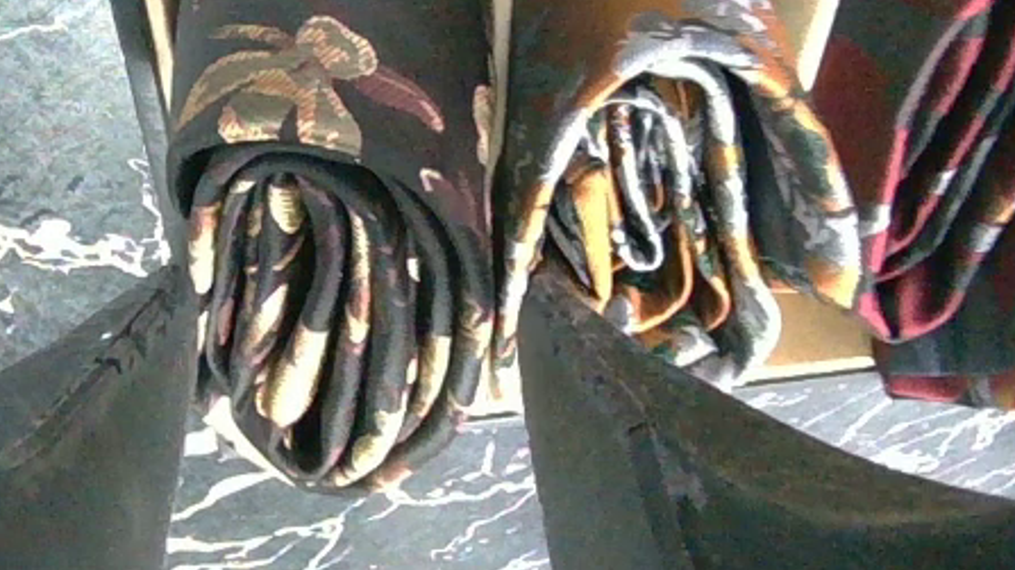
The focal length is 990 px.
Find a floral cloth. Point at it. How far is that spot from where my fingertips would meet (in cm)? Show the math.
Where the fingertips would meet: at (352, 292), depth ≈ 14.9 cm
Floral cloth: at (670, 171), depth ≈ 16.7 cm
Ahead = object depth − fingertip depth = 16.7 − 14.9 = 1.8 cm
Right of the fingertips ≈ 5.4 cm
Down from the fingertips ≈ -1.8 cm
Distance = √(ahead² + right² + down²) = √(1.8² + 5.4² + (-1.8)²) = 6.0 cm
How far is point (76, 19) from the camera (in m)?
0.212
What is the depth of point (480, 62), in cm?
15.3
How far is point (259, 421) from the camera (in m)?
0.180
